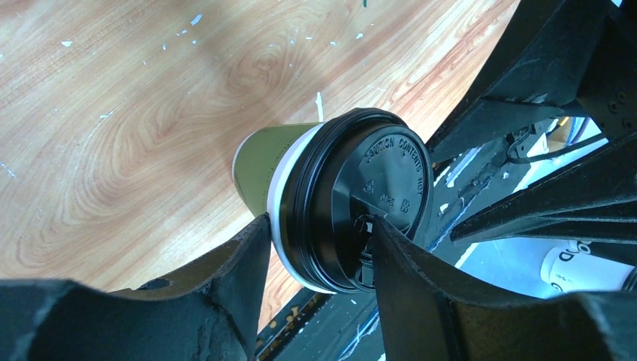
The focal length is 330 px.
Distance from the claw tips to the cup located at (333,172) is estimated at 3.1 centimeters.
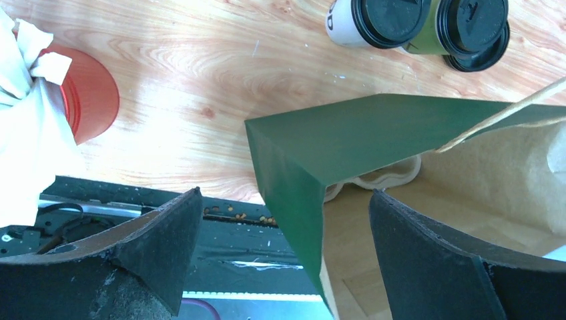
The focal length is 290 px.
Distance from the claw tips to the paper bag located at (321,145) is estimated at 8.8 centimeters.
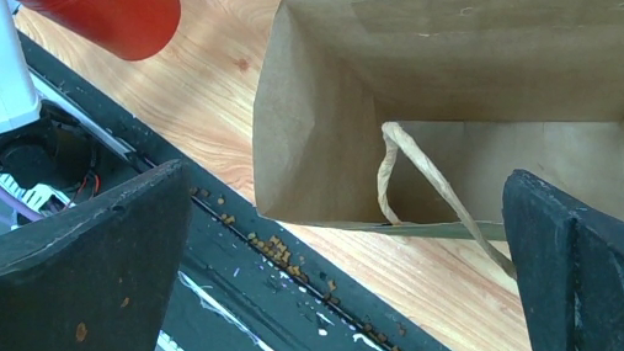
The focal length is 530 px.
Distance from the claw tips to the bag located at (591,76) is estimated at 26.1 centimeters.
